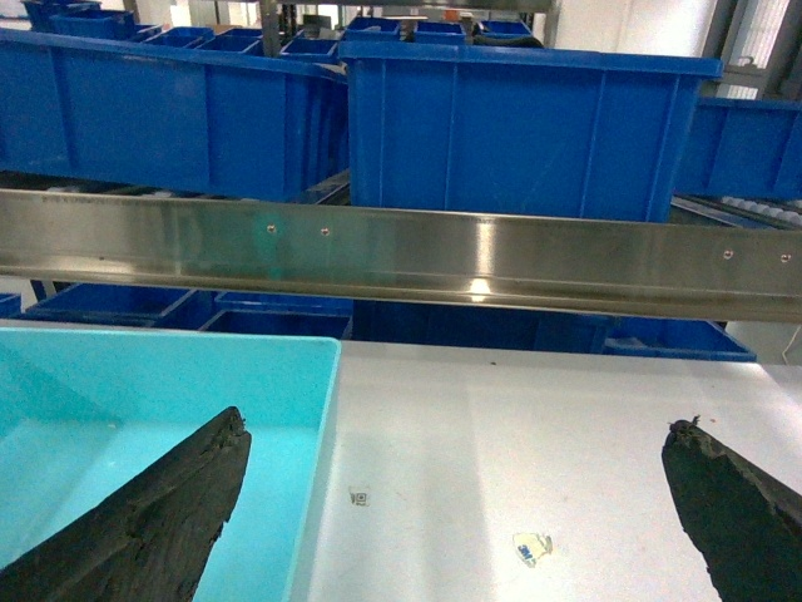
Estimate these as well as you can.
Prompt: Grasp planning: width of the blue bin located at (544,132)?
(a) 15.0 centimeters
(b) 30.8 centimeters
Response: a

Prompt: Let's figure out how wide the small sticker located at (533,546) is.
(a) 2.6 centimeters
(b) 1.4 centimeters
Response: a

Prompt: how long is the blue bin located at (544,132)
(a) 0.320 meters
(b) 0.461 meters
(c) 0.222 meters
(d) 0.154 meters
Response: a

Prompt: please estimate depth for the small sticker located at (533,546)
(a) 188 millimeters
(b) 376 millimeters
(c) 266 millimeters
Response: b

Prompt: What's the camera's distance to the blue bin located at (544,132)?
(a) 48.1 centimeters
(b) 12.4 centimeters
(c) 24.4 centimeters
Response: a

